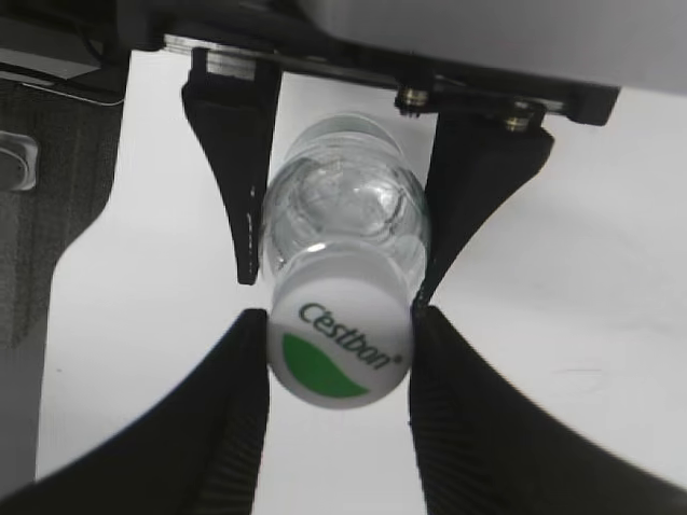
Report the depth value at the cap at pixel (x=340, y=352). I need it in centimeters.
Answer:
The depth is 10.4 cm.
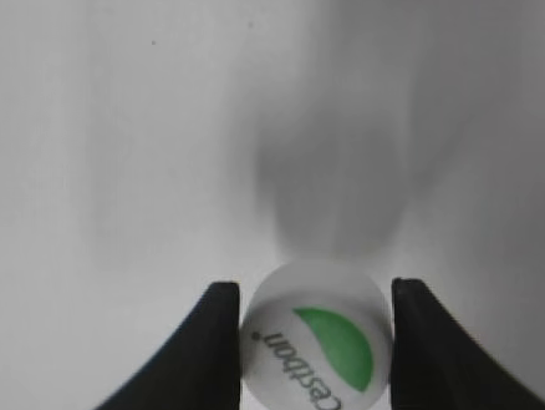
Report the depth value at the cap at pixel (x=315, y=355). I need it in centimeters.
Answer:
The depth is 11.0 cm.
